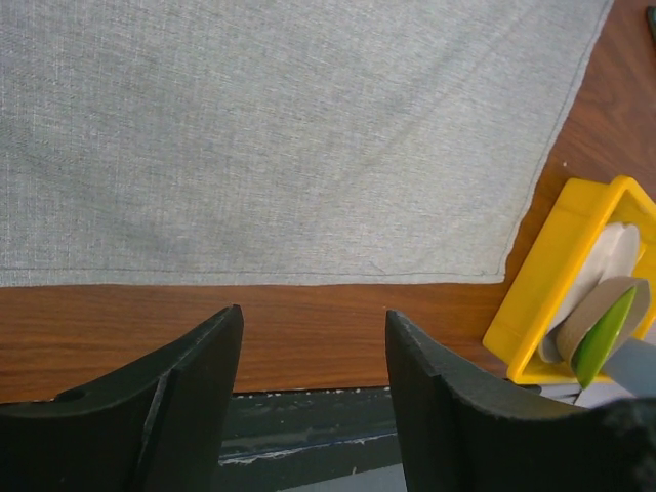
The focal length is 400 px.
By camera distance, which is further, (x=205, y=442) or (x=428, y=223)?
(x=428, y=223)

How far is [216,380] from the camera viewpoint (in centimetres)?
11.5

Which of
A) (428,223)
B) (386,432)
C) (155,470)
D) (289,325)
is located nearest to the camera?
(155,470)

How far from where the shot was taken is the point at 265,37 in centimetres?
22.4

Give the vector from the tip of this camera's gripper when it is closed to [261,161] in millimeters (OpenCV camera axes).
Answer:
(-38, -80, 103)

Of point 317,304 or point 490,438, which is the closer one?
point 490,438

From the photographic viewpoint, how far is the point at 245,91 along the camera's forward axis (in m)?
0.229

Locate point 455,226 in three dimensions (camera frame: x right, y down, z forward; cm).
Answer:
(11.4, -2.2, 37.6)

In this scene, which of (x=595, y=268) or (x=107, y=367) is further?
(x=595, y=268)

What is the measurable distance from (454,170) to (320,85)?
0.151 metres

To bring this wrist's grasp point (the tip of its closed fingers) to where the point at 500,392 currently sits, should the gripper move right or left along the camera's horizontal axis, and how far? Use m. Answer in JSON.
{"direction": "right", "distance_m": 0.040}

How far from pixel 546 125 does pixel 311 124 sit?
10.37 inches

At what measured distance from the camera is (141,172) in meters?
0.217

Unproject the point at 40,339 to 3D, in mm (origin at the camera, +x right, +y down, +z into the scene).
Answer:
(-166, 51, 222)

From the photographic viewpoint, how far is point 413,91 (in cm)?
29.1

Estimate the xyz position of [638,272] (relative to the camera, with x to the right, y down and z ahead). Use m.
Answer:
(0.495, 0.037, 0.644)

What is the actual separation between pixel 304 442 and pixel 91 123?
318 millimetres

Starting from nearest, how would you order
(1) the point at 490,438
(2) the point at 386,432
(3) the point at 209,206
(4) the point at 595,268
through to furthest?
(1) the point at 490,438 < (3) the point at 209,206 < (2) the point at 386,432 < (4) the point at 595,268

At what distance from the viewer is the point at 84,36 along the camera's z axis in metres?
0.182

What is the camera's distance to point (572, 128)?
1.371 ft

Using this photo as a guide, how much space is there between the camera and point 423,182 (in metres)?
0.333

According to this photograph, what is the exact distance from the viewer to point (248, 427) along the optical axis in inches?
13.06

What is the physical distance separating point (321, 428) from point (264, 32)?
1.104 ft

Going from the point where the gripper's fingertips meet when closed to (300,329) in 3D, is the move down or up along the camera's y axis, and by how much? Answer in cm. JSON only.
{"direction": "down", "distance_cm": 4.1}

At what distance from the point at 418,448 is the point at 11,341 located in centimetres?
23.0

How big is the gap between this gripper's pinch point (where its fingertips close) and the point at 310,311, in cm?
17.5

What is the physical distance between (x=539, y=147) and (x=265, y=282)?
30.5 cm
